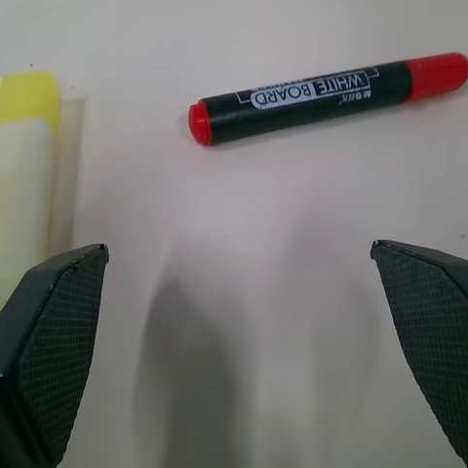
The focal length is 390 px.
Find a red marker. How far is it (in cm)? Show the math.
Pixel: (241, 114)
Edges: (325, 75), (334, 116)
Span in pixels = √((334 − 325)² + (116 − 75)²) = 42 px
True span ≈ 1.7 cm
Distance from the camera = focal length × true span ÷ span in pixels = 390 × 1.7 ÷ 42 = 15.8 cm
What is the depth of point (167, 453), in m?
0.105
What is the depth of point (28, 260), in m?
0.116
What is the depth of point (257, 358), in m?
0.117
